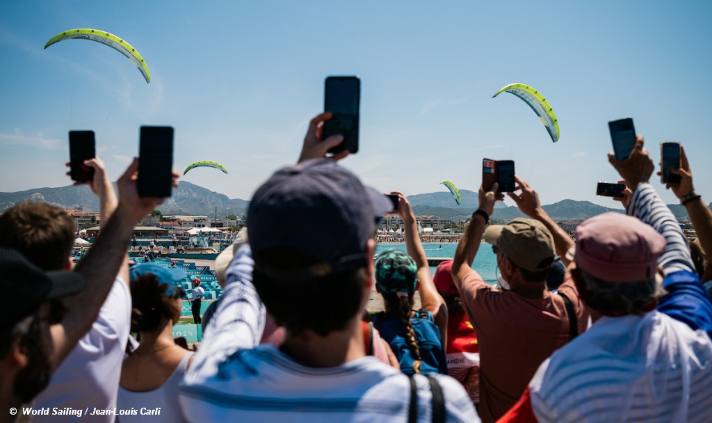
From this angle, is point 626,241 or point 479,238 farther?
point 479,238

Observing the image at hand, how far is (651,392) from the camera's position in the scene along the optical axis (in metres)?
1.34

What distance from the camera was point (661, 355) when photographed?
1.38 meters

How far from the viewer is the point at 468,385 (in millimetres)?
2855

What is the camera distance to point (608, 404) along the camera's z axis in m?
1.32

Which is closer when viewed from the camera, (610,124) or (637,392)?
(637,392)

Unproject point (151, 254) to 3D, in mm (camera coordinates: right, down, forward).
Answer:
(-18630, 3890, 38125)

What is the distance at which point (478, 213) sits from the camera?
8.91ft

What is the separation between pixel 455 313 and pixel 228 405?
2.35m

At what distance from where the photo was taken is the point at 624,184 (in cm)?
318

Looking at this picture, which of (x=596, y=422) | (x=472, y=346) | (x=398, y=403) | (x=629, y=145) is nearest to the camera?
(x=398, y=403)

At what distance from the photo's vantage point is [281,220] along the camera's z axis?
995 mm

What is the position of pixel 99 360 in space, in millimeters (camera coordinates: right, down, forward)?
(-1103, 642, 1804)

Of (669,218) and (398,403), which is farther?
(669,218)

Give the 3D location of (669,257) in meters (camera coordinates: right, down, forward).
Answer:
(1.37, 0.20, 1.83)

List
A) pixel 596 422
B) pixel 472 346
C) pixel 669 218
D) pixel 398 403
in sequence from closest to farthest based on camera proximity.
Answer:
pixel 398 403 < pixel 596 422 < pixel 669 218 < pixel 472 346

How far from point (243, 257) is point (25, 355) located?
2.17 ft

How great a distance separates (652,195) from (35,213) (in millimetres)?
2683

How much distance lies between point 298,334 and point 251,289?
424 mm

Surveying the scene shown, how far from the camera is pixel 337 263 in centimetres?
100

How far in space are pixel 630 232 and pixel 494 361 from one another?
1.17 metres

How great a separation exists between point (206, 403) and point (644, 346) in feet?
4.46

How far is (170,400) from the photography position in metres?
2.11
